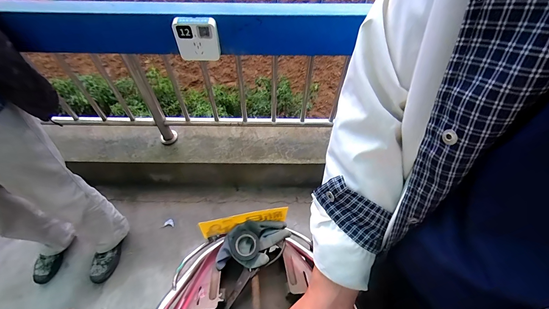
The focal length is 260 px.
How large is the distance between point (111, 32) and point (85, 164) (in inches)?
30.59

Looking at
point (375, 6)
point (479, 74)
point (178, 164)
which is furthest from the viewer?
point (178, 164)

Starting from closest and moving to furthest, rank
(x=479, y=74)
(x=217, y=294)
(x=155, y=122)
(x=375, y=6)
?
(x=479, y=74)
(x=375, y=6)
(x=217, y=294)
(x=155, y=122)

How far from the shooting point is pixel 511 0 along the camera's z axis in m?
0.138

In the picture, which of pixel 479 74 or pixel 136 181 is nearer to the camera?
pixel 479 74

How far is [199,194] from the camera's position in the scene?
1.257 m

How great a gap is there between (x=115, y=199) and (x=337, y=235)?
1.187 meters

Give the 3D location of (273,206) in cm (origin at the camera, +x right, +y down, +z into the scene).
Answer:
(-0.7, 24.5, 124.2)

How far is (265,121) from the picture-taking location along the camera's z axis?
1.162 m

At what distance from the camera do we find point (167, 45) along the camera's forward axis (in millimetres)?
568

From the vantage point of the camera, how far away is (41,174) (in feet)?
2.156

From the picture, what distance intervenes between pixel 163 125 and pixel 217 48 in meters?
0.649

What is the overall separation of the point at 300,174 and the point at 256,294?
782 mm

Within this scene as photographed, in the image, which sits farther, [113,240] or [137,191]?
[137,191]

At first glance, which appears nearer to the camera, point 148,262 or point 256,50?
point 256,50

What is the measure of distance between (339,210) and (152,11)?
51.9cm

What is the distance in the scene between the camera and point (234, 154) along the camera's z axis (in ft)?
3.922

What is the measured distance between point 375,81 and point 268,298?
51.5 cm

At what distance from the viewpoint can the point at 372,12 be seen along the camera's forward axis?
26.0cm

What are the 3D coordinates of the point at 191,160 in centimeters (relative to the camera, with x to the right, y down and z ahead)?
(-37.0, 2.8, 115.4)

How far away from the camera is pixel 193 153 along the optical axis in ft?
3.844

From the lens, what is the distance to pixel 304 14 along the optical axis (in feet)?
1.734

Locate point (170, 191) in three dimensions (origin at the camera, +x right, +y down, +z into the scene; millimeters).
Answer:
(-498, 179, 1247)
